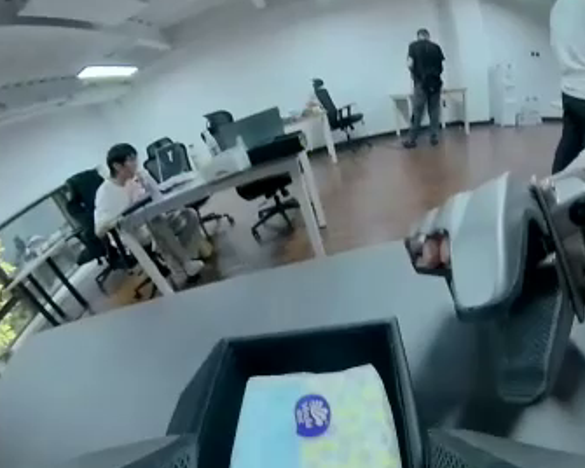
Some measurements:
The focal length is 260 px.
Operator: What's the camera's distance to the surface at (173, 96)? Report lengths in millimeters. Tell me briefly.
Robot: Relative to the camera, the surface at (173, 96) sits at a depth of 4174 millimeters.
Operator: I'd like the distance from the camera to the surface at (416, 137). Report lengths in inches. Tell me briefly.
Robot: Looking through the camera, the surface at (416, 137) is about 155.2 inches away.
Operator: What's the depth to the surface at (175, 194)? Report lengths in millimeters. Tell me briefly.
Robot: The range from the camera to the surface at (175, 194) is 1343 millimeters.
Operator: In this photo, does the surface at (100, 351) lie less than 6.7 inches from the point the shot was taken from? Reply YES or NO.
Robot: NO
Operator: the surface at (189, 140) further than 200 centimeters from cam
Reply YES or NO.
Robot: YES
